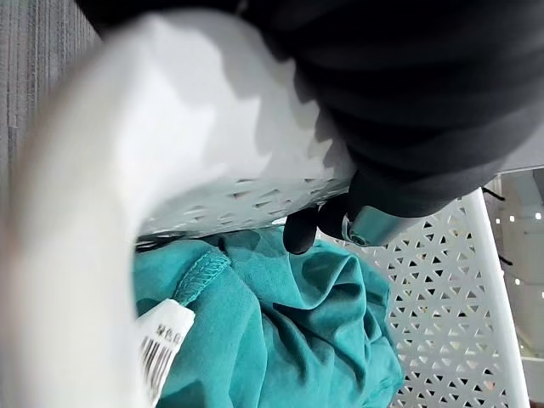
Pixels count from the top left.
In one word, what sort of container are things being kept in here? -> Basket
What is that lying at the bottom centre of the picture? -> It is a crumpled piece of teal cloth.
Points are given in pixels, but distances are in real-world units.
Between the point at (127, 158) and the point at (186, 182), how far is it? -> 12 millimetres
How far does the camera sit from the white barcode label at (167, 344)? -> 84 millimetres
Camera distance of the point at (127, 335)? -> 47 millimetres
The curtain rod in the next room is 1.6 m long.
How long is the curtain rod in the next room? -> 1.6 m
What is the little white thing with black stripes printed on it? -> A barcode label
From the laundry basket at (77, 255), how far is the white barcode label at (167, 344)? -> 56 millimetres
